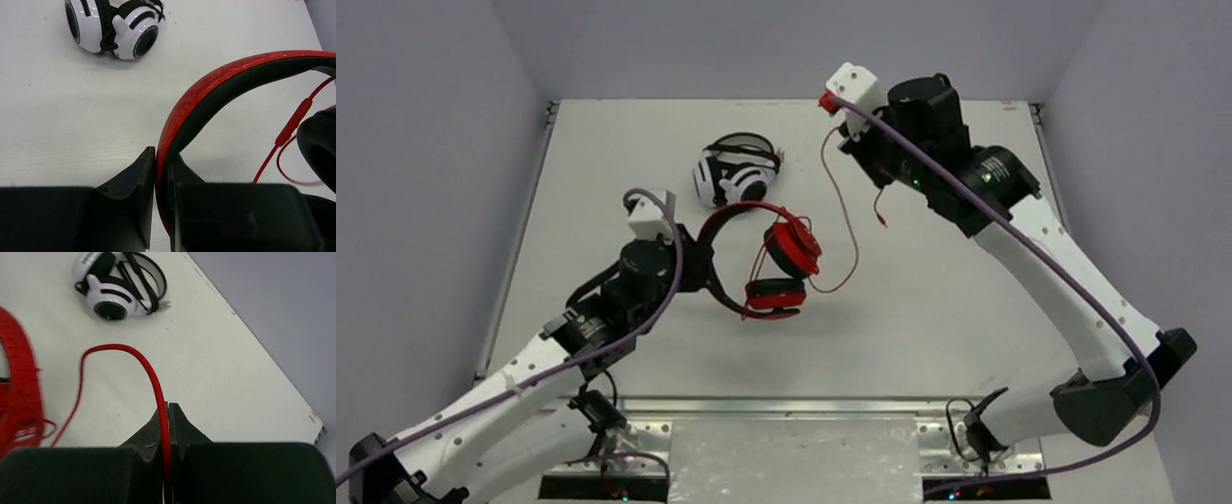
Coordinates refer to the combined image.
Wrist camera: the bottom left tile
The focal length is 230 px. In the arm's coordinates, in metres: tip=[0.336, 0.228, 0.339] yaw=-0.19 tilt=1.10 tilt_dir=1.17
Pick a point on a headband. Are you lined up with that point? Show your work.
Headband: pixel (16, 352)
Spot straight below the gripper: (104, 413)
Error right in the image ≈ -0.107 m
Error up in the image ≈ 0.047 m
Image right, in the arm's axes = (cos(yaw), sin(yaw)) = (cos(-0.19), sin(-0.19)) = (0.982, -0.189)
Image up, in the arm's axes = (-sin(yaw), cos(yaw)) = (0.189, 0.982)
Move = error right × image right + error up × image up = -0.107 × (0.982, -0.189) + 0.047 × (0.189, 0.982) = (-0.096, 0.066) m
Goal = tip + move = (0.336, 0.228) + (-0.096, 0.066) = (0.240, 0.294) m
Length of the move = √((-0.096)² + 0.066²) = 0.116 m
Lined up (within 0.02 m)? 0.116 ≥ 0.02, so no
